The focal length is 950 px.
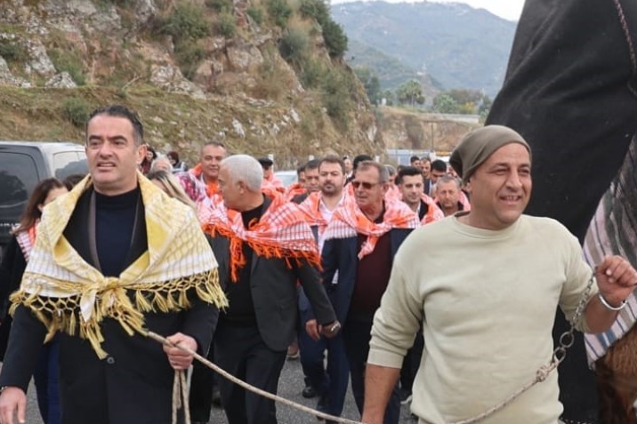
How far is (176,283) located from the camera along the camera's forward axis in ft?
12.0

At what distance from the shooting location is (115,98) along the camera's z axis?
3360 centimetres

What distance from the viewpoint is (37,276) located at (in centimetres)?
362

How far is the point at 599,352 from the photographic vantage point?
3569mm

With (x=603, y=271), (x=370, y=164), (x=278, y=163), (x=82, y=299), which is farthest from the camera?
(x=278, y=163)

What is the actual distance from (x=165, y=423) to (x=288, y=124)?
38.6 metres

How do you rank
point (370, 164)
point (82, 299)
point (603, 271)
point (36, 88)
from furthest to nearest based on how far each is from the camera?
point (36, 88) > point (370, 164) > point (82, 299) > point (603, 271)

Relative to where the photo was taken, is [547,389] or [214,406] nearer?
[547,389]

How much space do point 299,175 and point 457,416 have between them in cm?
882

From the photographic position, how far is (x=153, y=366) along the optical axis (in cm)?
363

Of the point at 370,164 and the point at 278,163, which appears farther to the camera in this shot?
the point at 278,163

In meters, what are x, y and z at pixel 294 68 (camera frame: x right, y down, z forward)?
(-1.05, -6.99, 47.94)

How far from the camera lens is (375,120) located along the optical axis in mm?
57822

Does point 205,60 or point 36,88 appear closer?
point 36,88

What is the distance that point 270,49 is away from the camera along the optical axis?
1791 inches

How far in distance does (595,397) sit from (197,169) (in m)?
7.73

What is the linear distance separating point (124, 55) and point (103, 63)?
3.63 ft

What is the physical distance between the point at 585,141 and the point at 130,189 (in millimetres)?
1743

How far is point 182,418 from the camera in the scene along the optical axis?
432cm

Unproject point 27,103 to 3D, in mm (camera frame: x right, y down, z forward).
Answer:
(-8189, -3030, 28939)

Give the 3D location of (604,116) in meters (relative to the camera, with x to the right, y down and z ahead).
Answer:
(1.10, -0.37, 3.61)

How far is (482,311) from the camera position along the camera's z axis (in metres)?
2.85

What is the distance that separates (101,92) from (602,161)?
31.4 m
